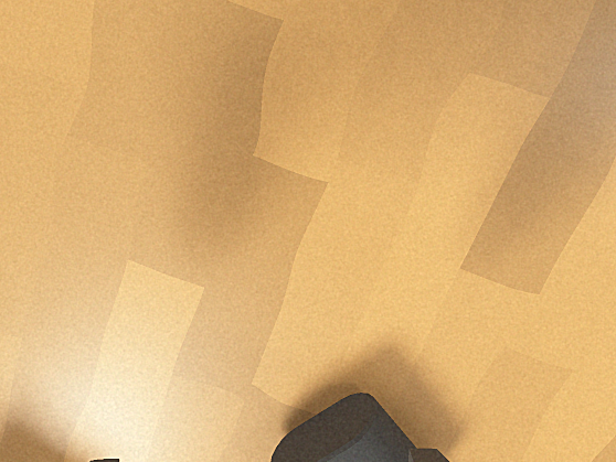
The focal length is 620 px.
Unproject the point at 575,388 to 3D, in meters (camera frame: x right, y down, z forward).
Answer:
(0.085, 0.050, 0.197)

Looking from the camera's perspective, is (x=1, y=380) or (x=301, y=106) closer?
(x=301, y=106)

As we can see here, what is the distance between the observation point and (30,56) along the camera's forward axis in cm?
15.8

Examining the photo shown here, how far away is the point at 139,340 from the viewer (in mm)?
188

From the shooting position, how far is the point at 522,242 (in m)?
0.18

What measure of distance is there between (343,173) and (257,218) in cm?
2.7

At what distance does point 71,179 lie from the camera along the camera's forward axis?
0.17m

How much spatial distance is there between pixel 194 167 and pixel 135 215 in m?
0.02

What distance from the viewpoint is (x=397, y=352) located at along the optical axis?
19.1cm

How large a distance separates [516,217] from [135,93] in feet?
0.36

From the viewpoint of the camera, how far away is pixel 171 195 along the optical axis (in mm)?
172

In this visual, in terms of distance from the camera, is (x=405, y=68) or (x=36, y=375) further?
(x=36, y=375)

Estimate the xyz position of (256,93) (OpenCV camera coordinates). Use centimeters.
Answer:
(-1.3, -3.6, 16.2)

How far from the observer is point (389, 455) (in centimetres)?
17.9

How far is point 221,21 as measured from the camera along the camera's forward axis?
0.512 feet

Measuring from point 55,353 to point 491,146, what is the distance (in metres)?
0.14

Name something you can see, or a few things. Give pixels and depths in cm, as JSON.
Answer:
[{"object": "plug", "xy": [346, 457], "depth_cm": 17.6}]
